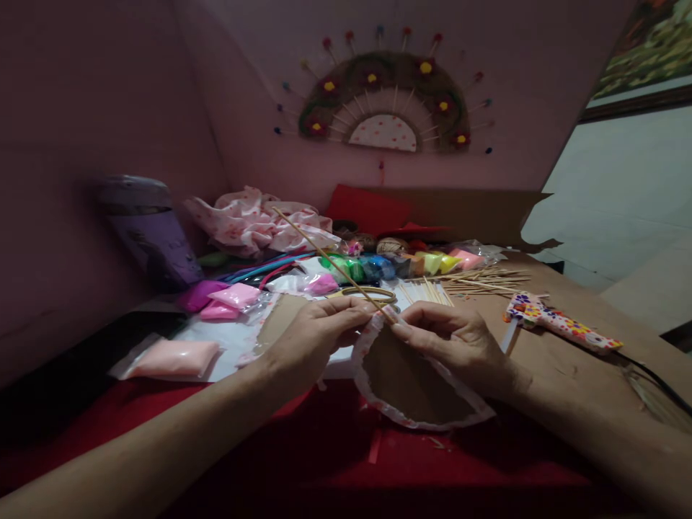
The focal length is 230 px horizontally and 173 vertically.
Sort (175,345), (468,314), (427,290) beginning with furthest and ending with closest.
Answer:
(427,290), (175,345), (468,314)

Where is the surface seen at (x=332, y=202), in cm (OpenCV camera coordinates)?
(-3.1, -18.8, 56.2)

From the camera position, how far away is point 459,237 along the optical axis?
23.15 inches

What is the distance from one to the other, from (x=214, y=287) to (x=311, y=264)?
15.9 cm

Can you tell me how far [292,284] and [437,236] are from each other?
40.9cm

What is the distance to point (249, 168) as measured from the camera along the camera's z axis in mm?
534

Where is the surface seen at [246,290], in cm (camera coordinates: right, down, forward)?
(-14.7, 6.1, 35.0)

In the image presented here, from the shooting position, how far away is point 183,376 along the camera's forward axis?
23.1 cm

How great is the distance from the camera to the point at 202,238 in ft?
1.573

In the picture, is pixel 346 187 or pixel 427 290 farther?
pixel 346 187

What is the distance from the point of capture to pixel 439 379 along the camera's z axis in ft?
0.607

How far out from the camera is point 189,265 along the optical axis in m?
0.356

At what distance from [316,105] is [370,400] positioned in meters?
0.607

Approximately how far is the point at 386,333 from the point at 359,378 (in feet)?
0.181

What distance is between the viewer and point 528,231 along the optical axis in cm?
158.2

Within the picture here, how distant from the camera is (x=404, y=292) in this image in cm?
38.8

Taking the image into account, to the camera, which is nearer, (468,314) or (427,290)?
(468,314)

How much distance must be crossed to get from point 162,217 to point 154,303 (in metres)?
0.174

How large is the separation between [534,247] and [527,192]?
0.719 ft

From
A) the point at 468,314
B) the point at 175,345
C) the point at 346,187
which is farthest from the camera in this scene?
the point at 346,187

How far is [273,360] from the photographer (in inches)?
6.41

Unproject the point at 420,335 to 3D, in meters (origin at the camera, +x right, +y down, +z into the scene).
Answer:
(0.060, 0.080, 0.174)
